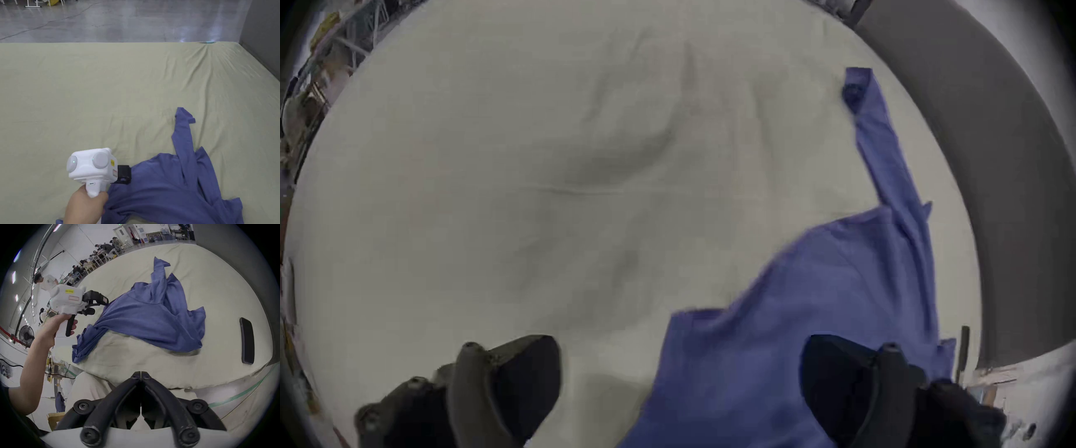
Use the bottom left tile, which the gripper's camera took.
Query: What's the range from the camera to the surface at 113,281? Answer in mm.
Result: 454mm
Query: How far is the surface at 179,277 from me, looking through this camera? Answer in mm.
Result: 280mm
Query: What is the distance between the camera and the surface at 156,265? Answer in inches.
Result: 14.2in
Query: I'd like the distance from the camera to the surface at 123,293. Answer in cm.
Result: 36.3cm
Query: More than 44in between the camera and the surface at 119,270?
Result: nope
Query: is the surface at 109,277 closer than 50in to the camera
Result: yep
